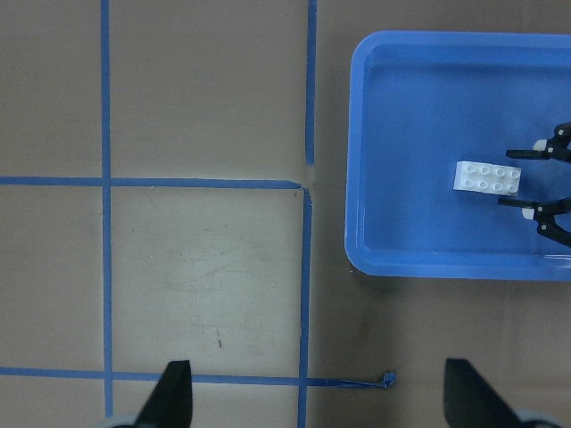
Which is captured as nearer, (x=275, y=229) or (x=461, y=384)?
(x=461, y=384)

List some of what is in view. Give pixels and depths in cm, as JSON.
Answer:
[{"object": "tray", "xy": [419, 117], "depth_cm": 47.6}]

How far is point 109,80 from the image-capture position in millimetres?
485

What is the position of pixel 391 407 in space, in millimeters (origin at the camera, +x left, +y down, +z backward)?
(-126, 235, -504)

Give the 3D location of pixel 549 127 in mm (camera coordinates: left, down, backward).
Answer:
(-299, -102, -472)

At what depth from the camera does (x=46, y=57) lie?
0.48 meters

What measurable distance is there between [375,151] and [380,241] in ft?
0.35

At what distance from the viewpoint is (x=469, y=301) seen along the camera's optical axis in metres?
0.49

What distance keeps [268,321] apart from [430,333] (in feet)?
0.64

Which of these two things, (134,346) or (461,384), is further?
(134,346)

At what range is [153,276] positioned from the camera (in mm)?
501

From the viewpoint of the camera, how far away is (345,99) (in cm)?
47.8

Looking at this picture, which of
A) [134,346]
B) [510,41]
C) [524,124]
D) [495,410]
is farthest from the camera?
[134,346]

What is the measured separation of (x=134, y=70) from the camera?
1.586 feet

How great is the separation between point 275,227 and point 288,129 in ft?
0.38

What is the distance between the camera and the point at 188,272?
1.638 feet

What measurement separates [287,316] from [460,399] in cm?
37.8

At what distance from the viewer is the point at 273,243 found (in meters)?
0.49
